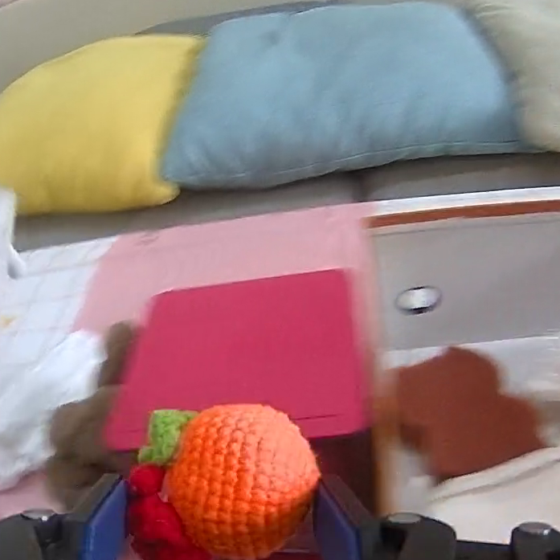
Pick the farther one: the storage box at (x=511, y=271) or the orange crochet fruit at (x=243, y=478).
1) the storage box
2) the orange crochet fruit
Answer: 1
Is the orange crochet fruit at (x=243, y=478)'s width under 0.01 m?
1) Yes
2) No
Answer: 2
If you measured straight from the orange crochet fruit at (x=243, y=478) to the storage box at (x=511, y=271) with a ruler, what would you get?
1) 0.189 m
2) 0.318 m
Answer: 2
